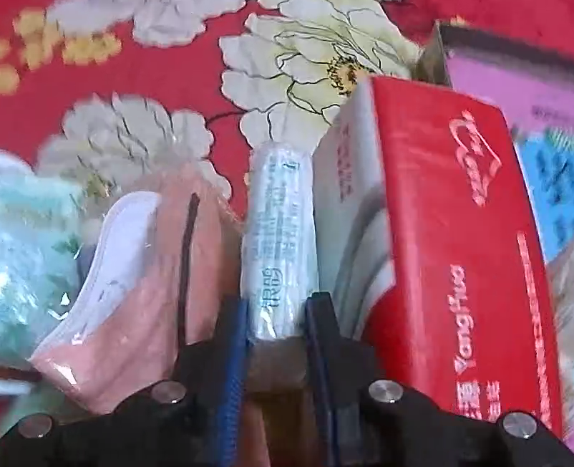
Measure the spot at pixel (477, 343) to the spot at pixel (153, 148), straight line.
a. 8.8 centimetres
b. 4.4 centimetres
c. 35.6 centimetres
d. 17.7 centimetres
d.
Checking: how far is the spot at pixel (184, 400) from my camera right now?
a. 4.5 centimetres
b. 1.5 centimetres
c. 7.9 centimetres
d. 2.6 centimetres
c.
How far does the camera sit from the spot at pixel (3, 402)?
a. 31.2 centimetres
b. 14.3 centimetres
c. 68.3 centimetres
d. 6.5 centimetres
b.
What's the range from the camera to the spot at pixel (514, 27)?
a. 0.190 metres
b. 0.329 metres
b.
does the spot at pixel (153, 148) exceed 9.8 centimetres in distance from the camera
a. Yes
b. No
a.
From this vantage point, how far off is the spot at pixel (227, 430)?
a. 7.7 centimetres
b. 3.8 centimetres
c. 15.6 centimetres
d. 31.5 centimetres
a.
